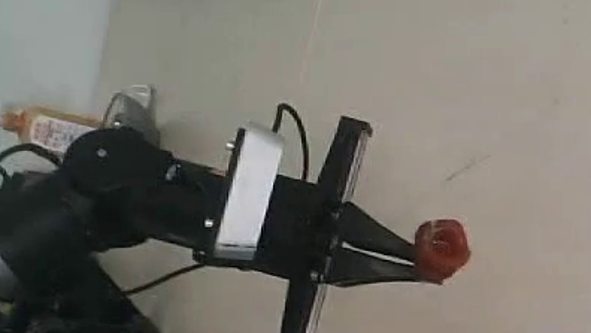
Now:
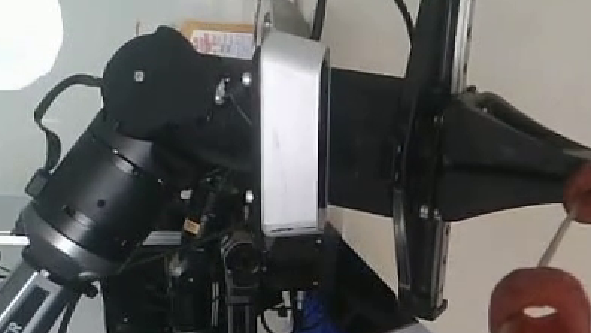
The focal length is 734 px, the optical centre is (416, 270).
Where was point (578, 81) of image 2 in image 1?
[395, 221]
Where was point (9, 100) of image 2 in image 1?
out of view
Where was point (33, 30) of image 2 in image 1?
out of view
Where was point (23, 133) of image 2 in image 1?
out of view
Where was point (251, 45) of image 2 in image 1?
hidden
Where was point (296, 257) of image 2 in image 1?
out of view
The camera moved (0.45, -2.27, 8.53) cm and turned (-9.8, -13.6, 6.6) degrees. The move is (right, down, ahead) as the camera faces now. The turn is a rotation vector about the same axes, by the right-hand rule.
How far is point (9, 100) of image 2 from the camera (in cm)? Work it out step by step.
Same point in image 1: out of view, so can't triangulate
Depth by eye ≈ 196.2 cm
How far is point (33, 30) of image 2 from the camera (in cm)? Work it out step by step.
Same point in image 1: out of view, so can't triangulate
Depth by eye ≈ 191.4 cm
